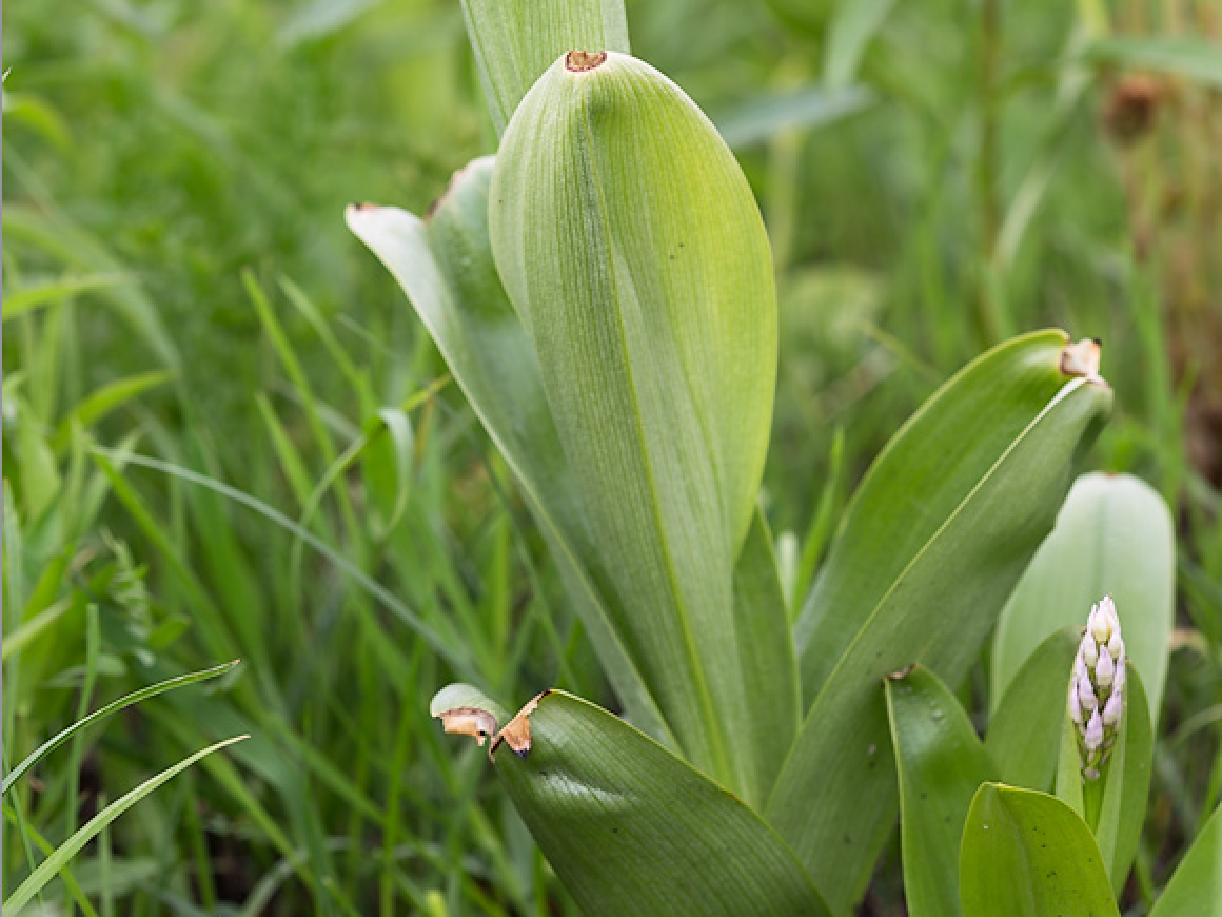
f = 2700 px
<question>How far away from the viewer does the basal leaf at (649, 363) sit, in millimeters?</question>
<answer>Its depth is about 413mm.</answer>
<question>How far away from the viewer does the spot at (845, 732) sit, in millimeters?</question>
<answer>Its depth is about 435mm.</answer>
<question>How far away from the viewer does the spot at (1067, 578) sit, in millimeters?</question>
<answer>Its depth is about 471mm.</answer>
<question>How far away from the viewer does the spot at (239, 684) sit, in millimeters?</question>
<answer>Its depth is about 515mm.</answer>
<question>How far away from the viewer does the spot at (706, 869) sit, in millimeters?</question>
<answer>Its depth is about 423mm.</answer>
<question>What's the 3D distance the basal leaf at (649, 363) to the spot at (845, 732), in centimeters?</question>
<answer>My estimate is 7.2cm.</answer>
